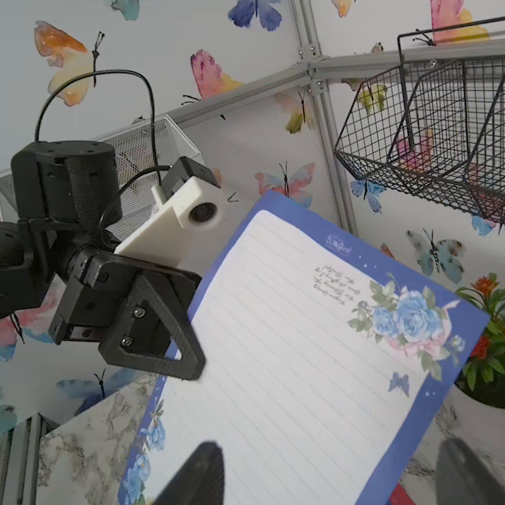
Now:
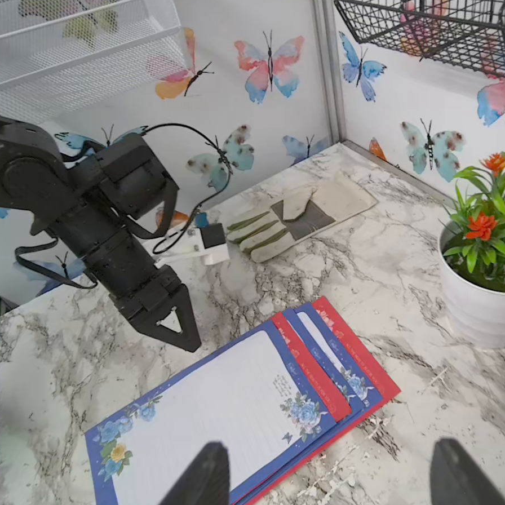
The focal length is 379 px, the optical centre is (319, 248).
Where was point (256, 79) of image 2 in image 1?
hidden
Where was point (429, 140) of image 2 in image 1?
[433, 246]
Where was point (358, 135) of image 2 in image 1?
[369, 240]
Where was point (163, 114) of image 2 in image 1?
[198, 237]
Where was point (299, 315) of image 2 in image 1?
hidden
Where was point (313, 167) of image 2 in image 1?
hidden
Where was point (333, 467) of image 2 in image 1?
out of view
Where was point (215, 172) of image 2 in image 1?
hidden
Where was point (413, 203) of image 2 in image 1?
hidden
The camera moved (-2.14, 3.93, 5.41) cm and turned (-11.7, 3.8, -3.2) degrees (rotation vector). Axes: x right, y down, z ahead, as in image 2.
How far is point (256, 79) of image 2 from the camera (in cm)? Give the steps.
In image 1: hidden, so can't triangulate
Estimated depth ≈ 74.8 cm
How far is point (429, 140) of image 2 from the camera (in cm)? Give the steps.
In image 1: (433, 246)
Lens distortion: small, but non-square pixels can throw off triangulation
Estimated depth ≈ 66.8 cm
